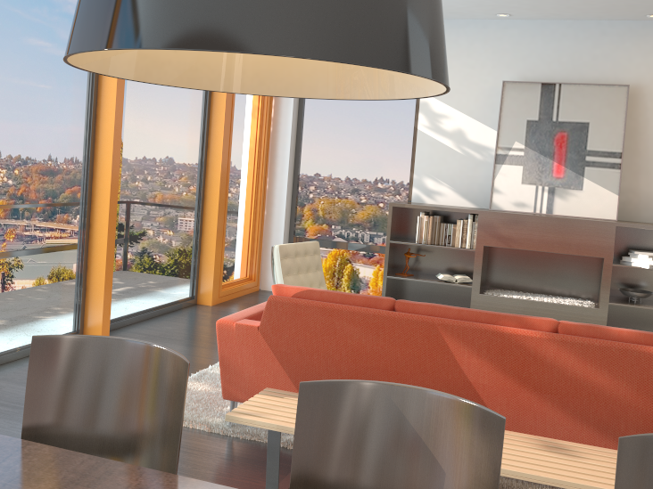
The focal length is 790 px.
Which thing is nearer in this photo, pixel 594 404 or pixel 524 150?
pixel 594 404

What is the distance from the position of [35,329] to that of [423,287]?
170 inches

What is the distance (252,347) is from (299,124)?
5297 millimetres

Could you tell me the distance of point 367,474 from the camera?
1.93m

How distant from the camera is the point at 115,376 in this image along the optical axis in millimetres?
2157

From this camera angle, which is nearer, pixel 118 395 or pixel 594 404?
pixel 118 395

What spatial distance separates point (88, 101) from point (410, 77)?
503 cm

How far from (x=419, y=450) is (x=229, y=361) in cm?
241

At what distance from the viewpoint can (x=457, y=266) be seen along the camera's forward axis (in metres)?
8.45

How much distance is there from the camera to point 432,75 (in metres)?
1.03

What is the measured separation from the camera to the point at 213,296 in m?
7.94

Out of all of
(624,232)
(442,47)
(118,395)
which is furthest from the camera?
(624,232)

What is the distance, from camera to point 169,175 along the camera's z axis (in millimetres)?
7188

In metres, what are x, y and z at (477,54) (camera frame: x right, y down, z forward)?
(1.60, -2.01, 8.37)

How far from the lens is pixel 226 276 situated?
8.44 m

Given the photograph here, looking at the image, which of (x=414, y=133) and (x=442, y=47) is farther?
(x=414, y=133)

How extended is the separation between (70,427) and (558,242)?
6.21m

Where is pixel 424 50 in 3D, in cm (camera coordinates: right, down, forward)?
(13, -25, 102)

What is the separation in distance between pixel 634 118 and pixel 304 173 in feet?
11.6

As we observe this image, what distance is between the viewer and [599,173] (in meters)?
7.83

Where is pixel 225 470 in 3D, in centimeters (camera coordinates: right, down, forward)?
(-48, 108, 380)

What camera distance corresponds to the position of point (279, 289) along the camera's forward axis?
4.11m

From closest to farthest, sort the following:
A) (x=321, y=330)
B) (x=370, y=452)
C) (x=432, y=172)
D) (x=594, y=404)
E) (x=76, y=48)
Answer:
(x=76, y=48), (x=370, y=452), (x=594, y=404), (x=321, y=330), (x=432, y=172)
